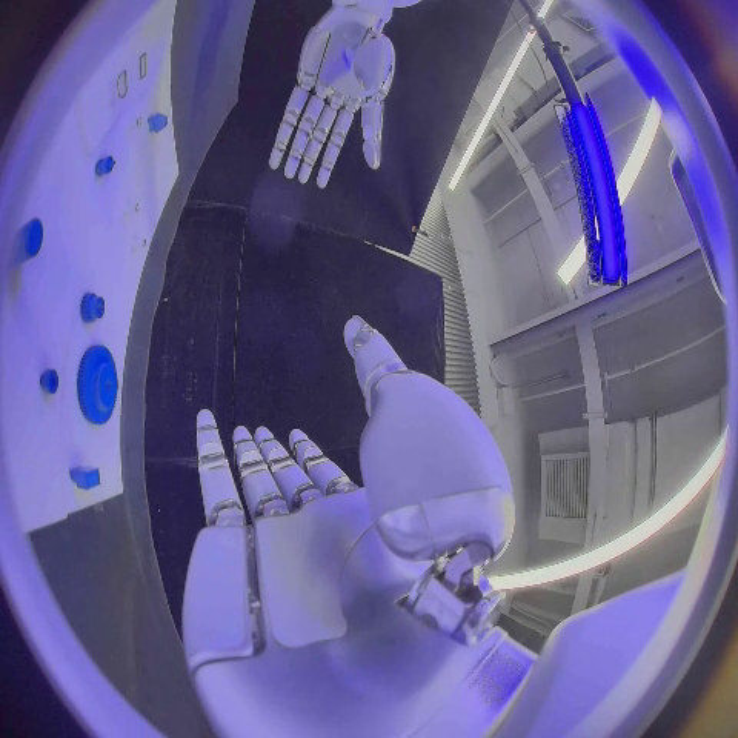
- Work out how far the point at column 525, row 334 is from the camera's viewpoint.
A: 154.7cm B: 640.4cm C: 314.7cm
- A
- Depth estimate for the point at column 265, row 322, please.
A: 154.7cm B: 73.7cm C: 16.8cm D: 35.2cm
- B
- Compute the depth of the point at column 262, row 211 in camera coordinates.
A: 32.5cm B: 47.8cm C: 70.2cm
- C
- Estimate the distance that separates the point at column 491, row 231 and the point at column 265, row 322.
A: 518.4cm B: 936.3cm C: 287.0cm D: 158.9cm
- C
